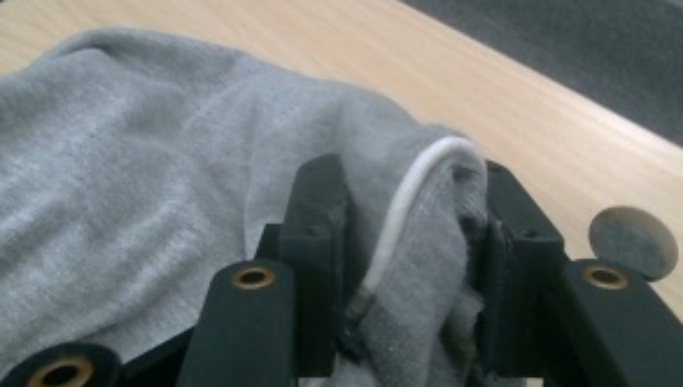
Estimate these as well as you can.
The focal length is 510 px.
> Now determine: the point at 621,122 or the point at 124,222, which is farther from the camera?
The point at 621,122
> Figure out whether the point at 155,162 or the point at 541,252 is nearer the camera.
The point at 541,252
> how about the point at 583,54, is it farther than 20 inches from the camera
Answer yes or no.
Yes
